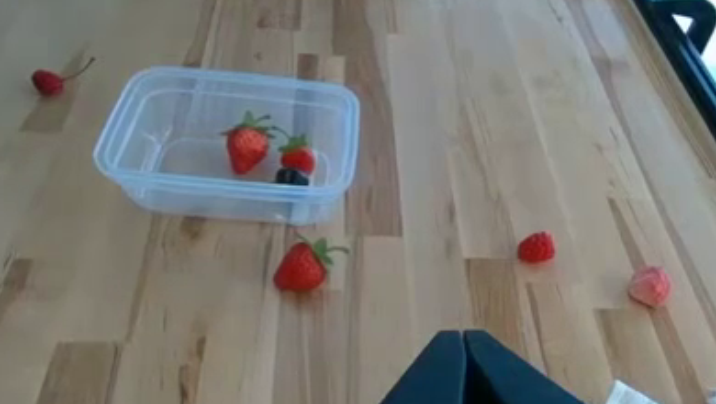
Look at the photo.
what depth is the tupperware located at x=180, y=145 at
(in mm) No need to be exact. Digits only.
497
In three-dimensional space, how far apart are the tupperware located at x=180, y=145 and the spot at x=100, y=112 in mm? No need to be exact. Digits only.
77
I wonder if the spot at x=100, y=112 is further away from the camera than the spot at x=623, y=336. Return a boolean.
True
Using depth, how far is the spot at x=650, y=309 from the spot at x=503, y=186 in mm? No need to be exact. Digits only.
154
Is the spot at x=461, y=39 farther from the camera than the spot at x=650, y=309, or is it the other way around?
spot at x=461, y=39
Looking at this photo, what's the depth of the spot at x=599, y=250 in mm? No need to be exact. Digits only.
465
